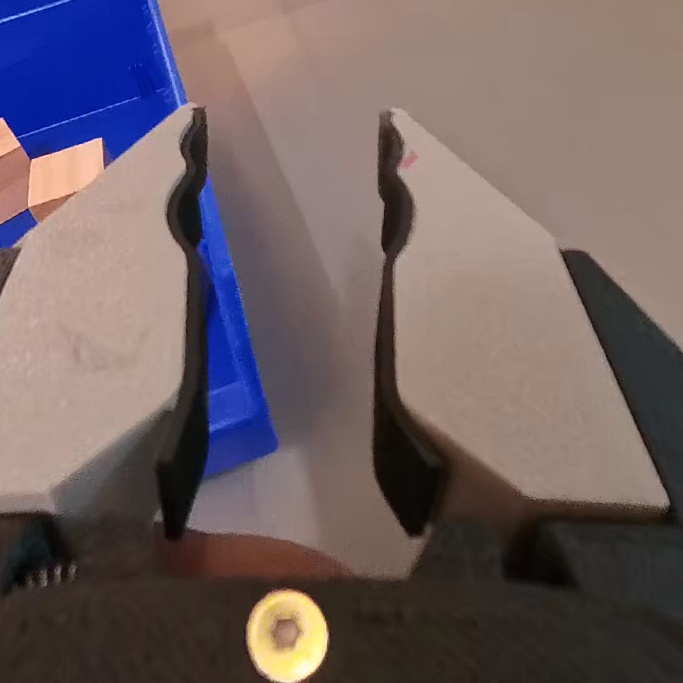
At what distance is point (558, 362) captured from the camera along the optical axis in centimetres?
8.2

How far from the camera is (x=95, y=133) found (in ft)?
1.288

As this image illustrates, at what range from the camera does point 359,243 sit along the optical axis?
0.314 meters

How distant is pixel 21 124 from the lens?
1.299 feet

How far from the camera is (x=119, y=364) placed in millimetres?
78

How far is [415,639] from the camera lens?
5.8 centimetres

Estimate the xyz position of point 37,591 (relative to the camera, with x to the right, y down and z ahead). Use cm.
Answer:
(-2.4, 1.8, 5.7)

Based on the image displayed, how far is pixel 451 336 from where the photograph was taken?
83 millimetres

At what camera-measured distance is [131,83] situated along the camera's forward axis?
401 millimetres

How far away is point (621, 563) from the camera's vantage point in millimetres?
67
